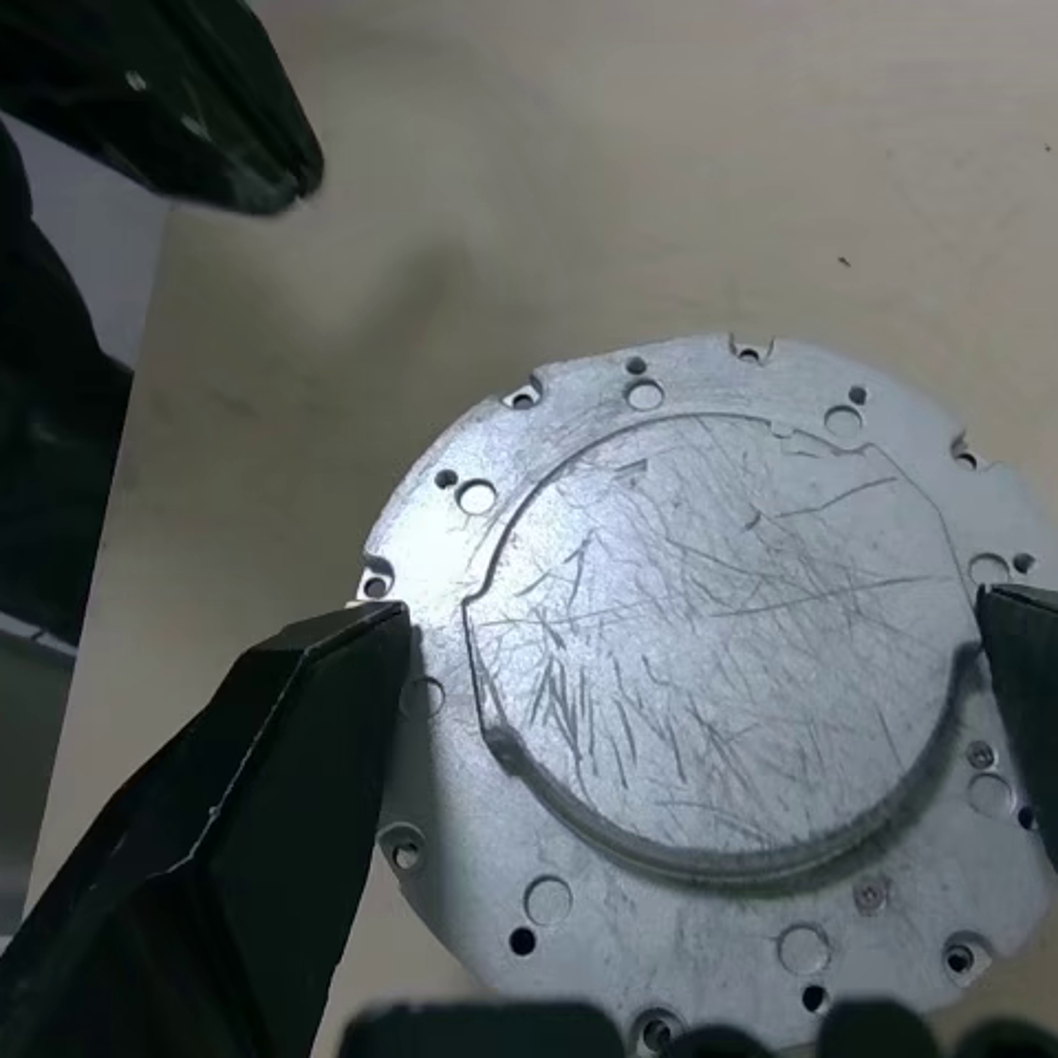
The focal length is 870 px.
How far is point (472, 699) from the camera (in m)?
0.096
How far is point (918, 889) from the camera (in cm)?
8.6
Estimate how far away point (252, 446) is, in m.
0.170
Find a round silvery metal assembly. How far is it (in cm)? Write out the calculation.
Location: (704, 783)
Opposite edges: (405, 713), (985, 676)
Apparent size = sqrt((985 - 405)^2 + (713 - 676)^2) = 581 px
Actual size ≈ 6.5 cm
Distance = focal length * actual size / apparent size = 870 * 6.5 / 581 = 9.7 cm
